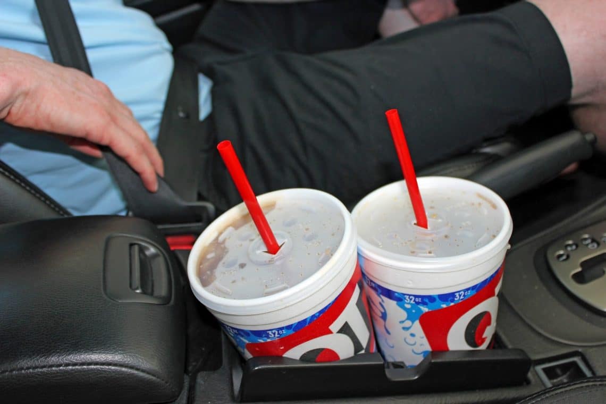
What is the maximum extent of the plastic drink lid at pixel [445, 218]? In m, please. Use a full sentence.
Taking its longest dimension, the plastic drink lid at pixel [445, 218] measures about 0.11 metres.

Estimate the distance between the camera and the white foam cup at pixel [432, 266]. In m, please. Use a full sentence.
The depth of the white foam cup at pixel [432, 266] is 0.55 metres.

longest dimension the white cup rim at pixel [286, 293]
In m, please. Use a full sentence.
Tip to tip, the white cup rim at pixel [286, 293] measures about 0.11 metres.

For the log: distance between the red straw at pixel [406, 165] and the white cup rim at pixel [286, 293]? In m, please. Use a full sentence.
The direct distance between the red straw at pixel [406, 165] and the white cup rim at pixel [286, 293] works out to 0.13 metres.

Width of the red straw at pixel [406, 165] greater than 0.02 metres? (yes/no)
no

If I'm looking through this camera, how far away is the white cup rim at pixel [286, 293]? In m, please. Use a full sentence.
The distance between the lens and the white cup rim at pixel [286, 293] is 0.52 metres.

